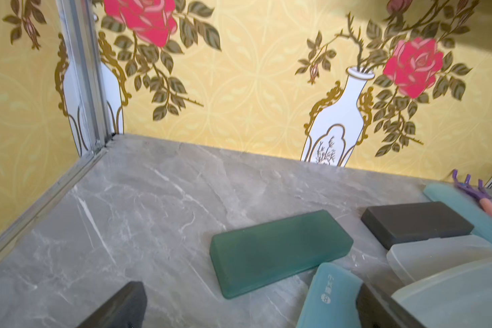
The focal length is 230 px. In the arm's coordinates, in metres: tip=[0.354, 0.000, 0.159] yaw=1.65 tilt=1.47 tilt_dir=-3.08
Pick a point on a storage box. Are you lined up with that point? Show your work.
Storage box: pixel (481, 296)
Where the gripper would land if lowered vertically: below the image
Offset right in the image ≈ 0.340 m
Offset up in the image ≈ 0.111 m
Image right, in the arm's axes = (cos(yaw), sin(yaw)) = (cos(1.65), sin(1.65)) = (-0.079, 0.997)
Image up, in the arm's axes = (-sin(yaw), cos(yaw)) = (-0.997, -0.079)
Move = offset right * image right + offset up * image up = 0.340 * (-0.079, 0.997) + 0.111 * (-0.997, -0.079) = (-0.138, 0.330) m
Target = tip + move = (0.354, 0.000) + (-0.138, 0.330) = (0.216, 0.330) m
Distance to move = sqrt((-0.138)^2 + 0.330^2) = 0.358 m
Lined up (within 0.02 m)? 0.358 >= 0.02, so no
